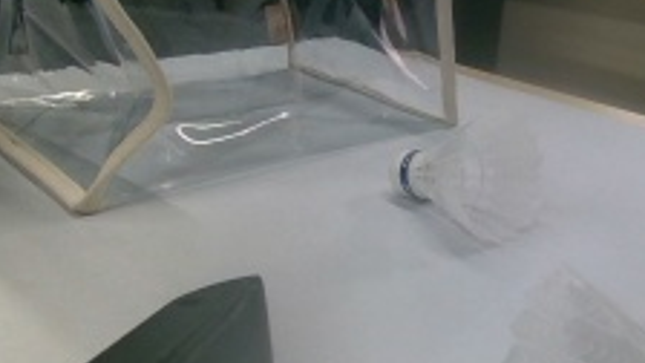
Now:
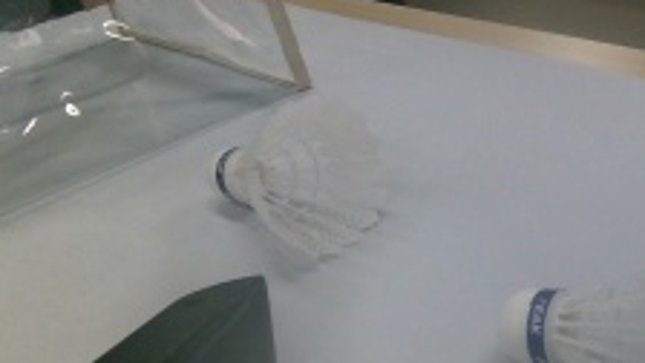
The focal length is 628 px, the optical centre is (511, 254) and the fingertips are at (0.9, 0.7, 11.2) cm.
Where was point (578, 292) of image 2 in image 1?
out of view
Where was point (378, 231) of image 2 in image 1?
[530, 233]
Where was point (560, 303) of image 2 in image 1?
out of view
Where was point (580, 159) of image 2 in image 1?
out of view
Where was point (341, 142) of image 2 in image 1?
[509, 157]
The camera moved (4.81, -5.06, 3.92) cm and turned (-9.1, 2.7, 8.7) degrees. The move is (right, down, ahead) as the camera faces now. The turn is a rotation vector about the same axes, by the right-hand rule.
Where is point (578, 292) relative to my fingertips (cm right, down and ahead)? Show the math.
Match in image 1: out of view, so can't triangulate
Depth by eye ≈ 19.8 cm
Right of the camera = (x − centre x) × depth ÷ focal length = (578 − 511) × 19.8 ÷ 628 = 2.1 cm
Down from the camera = (y − centre y) × depth ÷ focal length = (292 − 254) × 19.8 ÷ 628 = 1.2 cm
From the fingertips = (right, down, depth) − fingertips = (2.1, 1.2, 19.8) − (0.9, 0.7, 11.2) = (1.2, 0.5, 8.6) cm
Would the fingertips close on that exact spot? no
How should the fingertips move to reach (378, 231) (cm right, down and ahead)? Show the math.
Match in image 1: (530, 233)
Lens distortion: small
With the camera's turn undone = (530, 233) rotated by (9.1, -2.7, -8.7) degrees = (489, 132)
Disparity in x = 489 − 378 = 111 px
Pixels from centre = 489 − 511 = -22 px
Depth = (focal length × move right − pixels from centre × move ahead) ÷ disparity = (628 × 4.81 − (-22) × 3.92) ÷ 111 = (3020.68 − (-86.24)) ÷ 111 = 3106.92 ÷ 111 = 28.0 cm
Right of the camera = (x − centre x) × depth ÷ focal length = (378 − 511) × 28.0 ÷ 628 = -5.9 cm
Down from the camera = (y − centre y) × depth ÷ focal length = (231 − 254) × 28.0 ÷ 628 = -1.0 cm
From the fingertips = (right, down, depth) − fingertips = (-5.9, -1.0, 28.0) − (0.9, 0.7, 11.2) = (-6.8, -1.7, 16.8) cm
Would the fingertips close on that exact spot? no
